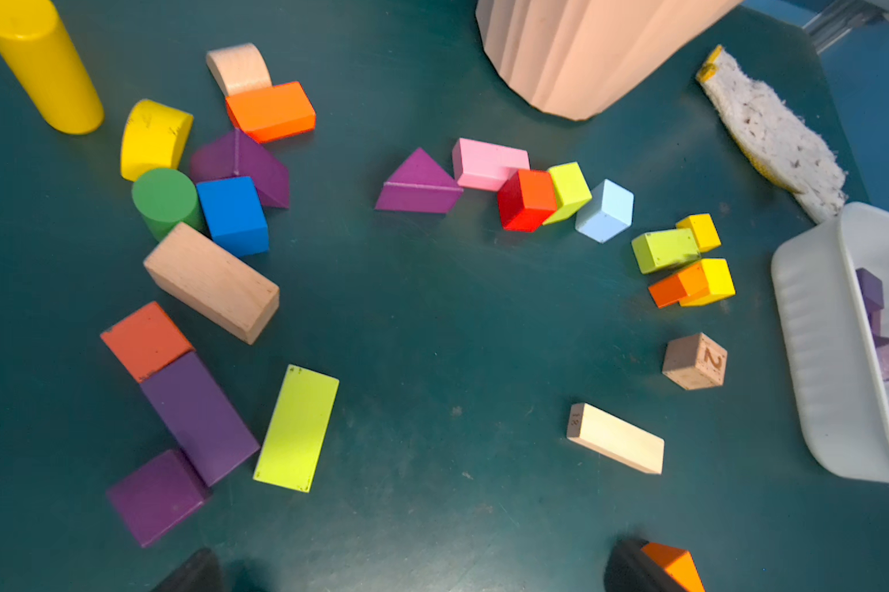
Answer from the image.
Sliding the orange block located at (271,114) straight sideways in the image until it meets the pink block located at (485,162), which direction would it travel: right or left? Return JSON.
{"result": "right"}
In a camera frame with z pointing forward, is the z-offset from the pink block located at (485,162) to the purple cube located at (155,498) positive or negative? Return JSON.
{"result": "negative"}
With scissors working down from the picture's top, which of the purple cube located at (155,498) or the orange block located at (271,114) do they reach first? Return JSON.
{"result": "the orange block"}
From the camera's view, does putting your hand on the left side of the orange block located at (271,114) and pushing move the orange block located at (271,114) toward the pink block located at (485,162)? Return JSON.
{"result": "yes"}
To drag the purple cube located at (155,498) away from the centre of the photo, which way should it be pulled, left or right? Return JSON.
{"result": "left"}
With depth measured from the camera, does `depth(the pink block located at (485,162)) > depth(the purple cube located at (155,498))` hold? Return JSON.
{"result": "yes"}
